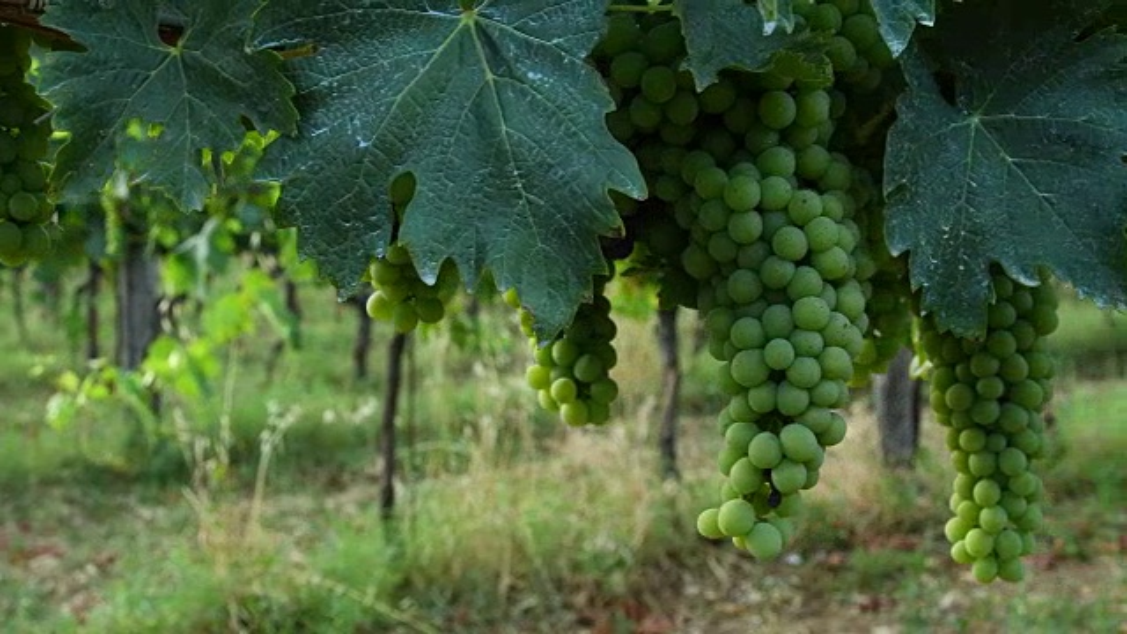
Can the hand, opened 200 mm, get around the grape bunch @ (751,259)?
yes
Can you estimate how long the grape bunch @ (751,259) is?
Estimated 200 mm.
